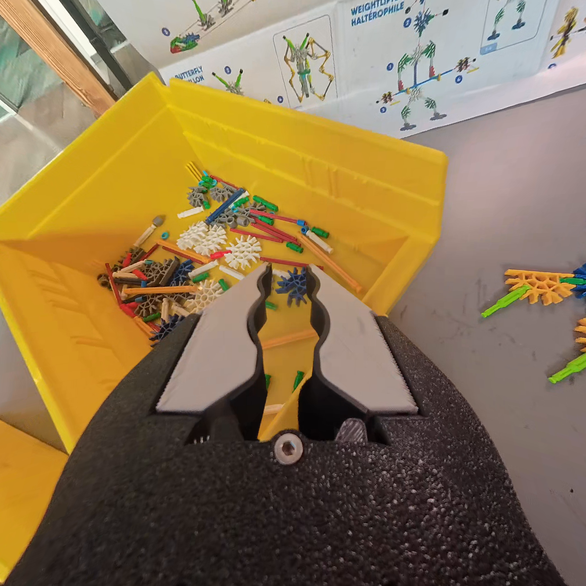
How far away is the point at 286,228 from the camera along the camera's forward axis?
0.25 meters

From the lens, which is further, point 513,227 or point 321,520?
point 513,227

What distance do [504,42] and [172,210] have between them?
386 millimetres

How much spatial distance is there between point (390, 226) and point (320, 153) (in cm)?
7.0

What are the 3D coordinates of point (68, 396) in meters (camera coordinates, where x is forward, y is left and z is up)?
(0.125, 0.115, -0.053)

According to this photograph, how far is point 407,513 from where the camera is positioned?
43 millimetres

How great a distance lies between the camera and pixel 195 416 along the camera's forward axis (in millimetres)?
62

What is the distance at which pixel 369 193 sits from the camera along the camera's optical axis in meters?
0.17

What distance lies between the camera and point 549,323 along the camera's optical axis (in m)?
0.17

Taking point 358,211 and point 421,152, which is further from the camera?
point 358,211

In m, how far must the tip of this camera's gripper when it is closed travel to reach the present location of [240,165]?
0.16

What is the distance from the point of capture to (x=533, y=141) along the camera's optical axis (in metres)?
0.22

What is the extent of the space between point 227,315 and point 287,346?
4.62 inches

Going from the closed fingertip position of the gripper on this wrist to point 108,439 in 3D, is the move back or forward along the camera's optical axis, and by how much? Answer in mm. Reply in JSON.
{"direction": "back", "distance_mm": 96}

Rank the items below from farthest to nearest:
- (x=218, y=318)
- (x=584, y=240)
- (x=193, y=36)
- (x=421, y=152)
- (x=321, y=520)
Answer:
(x=193, y=36)
(x=584, y=240)
(x=421, y=152)
(x=218, y=318)
(x=321, y=520)

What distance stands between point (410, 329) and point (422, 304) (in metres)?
0.02

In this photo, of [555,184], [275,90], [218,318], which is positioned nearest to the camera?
[218,318]

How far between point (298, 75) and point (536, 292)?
298 mm

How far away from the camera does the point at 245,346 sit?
0.08 meters

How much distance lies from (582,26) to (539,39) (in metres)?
0.04

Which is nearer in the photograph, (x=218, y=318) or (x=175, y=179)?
(x=218, y=318)

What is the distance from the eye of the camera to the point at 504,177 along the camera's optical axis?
21.7 centimetres

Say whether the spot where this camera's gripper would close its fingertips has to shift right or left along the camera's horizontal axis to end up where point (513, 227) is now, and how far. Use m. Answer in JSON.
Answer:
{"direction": "right", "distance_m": 0.178}

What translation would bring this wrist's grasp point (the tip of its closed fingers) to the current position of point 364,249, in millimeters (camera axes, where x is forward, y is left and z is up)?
(62, -62, 23)

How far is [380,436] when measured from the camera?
61mm

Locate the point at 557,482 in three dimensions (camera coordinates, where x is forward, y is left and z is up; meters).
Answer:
(0.139, -0.150, -0.108)

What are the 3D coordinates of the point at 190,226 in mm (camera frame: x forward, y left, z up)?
(275, 115, 74)
